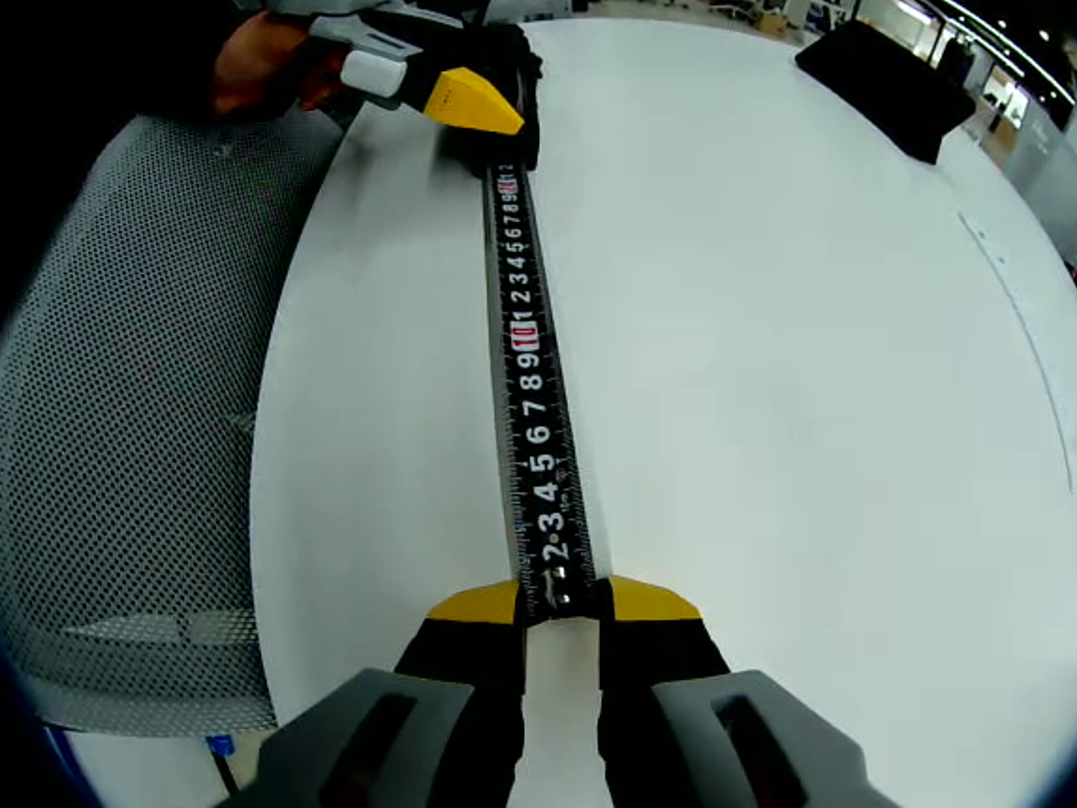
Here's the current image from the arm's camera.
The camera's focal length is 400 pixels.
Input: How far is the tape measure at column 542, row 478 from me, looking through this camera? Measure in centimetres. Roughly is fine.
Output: 12 centimetres
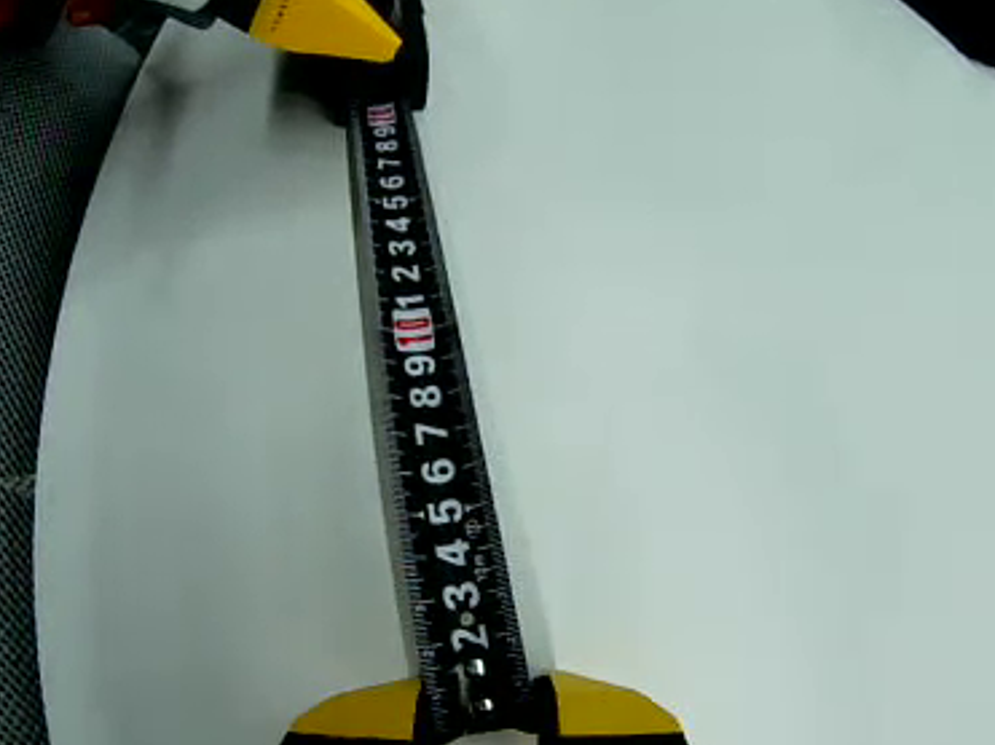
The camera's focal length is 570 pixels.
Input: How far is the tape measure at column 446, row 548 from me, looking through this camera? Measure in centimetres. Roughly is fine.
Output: 12 centimetres
